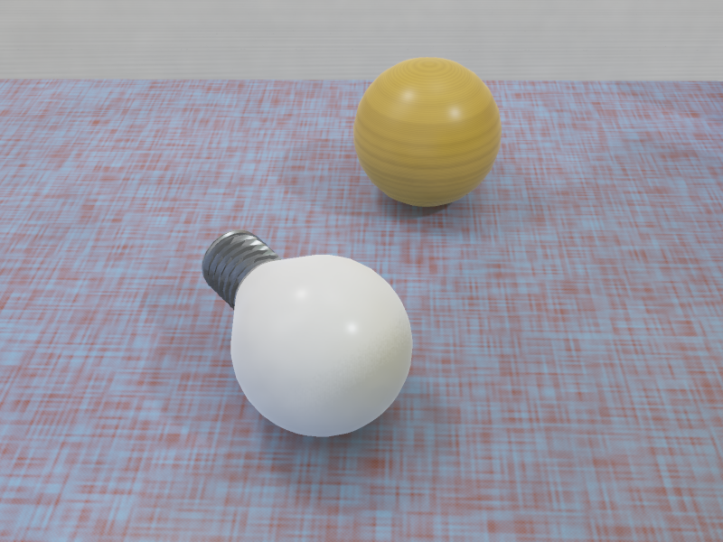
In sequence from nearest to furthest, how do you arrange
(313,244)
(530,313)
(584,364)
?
(584,364)
(530,313)
(313,244)

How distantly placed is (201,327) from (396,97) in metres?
0.12

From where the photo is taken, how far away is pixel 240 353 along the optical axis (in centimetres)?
26.1

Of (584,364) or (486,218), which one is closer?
(584,364)

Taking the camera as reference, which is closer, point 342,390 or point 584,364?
point 342,390

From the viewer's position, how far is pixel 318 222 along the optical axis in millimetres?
386

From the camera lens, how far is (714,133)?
44.5 centimetres

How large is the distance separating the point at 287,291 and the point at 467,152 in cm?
13.2

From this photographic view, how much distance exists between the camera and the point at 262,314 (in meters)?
0.26

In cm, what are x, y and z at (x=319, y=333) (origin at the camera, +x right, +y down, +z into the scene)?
(-1.2, 1.9, 24.9)

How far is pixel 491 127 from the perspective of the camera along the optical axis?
361 millimetres

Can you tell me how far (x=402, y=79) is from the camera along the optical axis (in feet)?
1.17

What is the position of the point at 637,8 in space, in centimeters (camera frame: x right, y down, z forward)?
(24.9, -23.7, 76.0)

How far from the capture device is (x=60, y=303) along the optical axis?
0.34 m

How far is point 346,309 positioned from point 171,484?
8.2 cm

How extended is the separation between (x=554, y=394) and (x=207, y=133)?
24.7cm

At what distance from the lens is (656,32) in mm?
773
